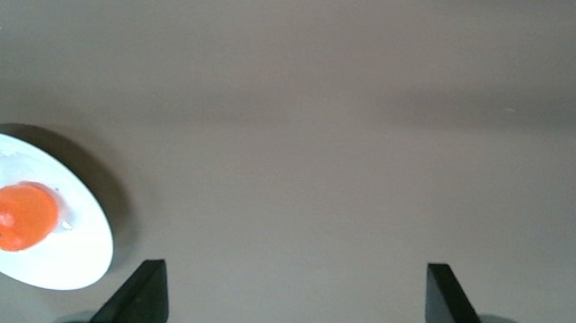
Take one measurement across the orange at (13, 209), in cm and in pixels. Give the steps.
Real span ≈ 7.0 cm
Edges: (3, 188), (32, 245)
Span in the image = √((32 − 3)² + (245 − 188)²) = 64 px
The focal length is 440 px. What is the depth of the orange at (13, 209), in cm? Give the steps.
Distance from the camera = focal length × real span / span in the image = 440 × 7.0 / 64 = 48.1 cm
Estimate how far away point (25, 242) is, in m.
0.477
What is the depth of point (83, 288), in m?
0.587
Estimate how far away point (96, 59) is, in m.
0.421
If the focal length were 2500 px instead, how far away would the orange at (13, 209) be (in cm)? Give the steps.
Distance from the camera = focal length × real span / span in the image = 2500 × 7.0 / 64 = 273.4 cm
